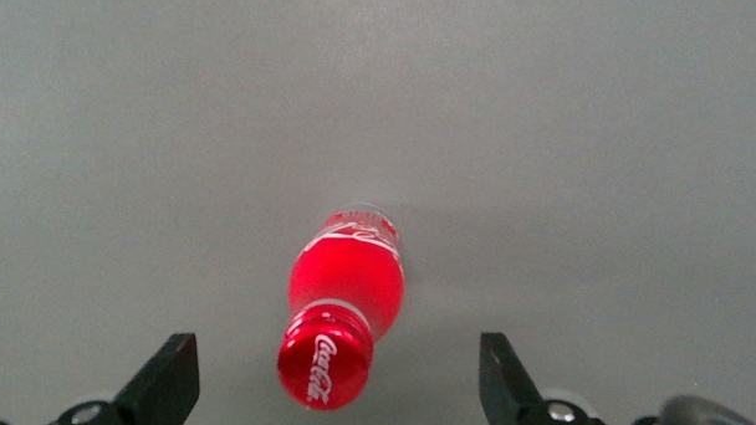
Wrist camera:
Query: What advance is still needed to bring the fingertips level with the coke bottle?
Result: 2.1 cm
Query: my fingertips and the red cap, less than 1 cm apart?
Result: nope
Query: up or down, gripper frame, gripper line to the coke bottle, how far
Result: 1.3 cm up
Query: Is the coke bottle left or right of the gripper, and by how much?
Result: 0.3 cm to the right
